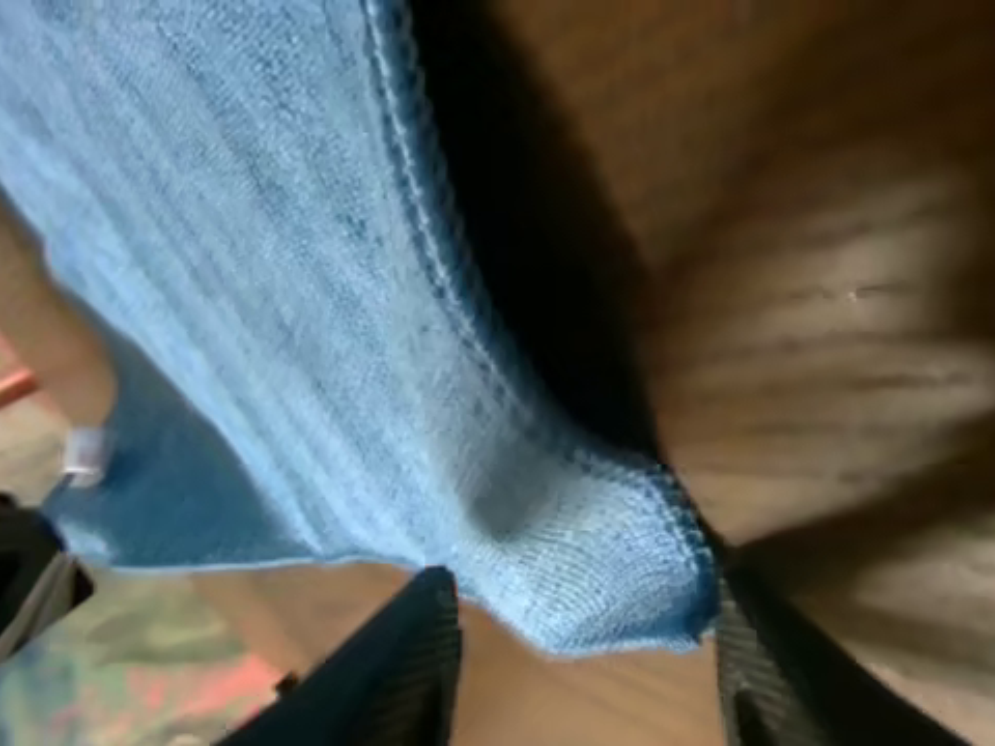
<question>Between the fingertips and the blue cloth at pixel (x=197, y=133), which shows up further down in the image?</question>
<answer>the fingertips</answer>
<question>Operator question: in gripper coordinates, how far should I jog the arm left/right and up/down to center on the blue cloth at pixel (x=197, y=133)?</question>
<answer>6.9 cm to the left; 6.0 cm up</answer>
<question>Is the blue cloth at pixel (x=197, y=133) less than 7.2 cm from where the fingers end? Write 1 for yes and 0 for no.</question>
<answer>0</answer>
